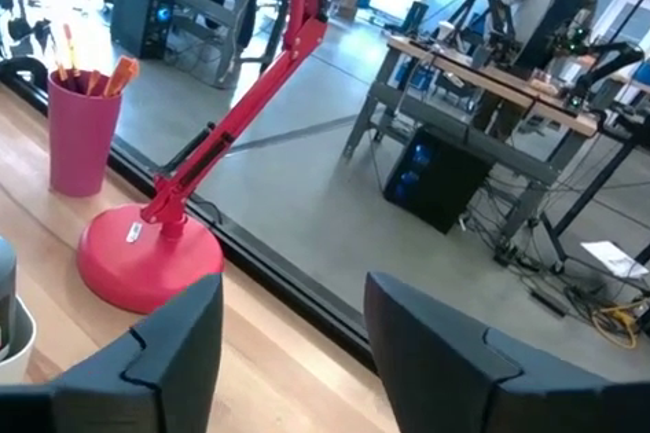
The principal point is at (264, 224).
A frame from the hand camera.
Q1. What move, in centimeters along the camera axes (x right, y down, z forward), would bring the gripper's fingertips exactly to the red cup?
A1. (-19.8, -12.8, 35.6)

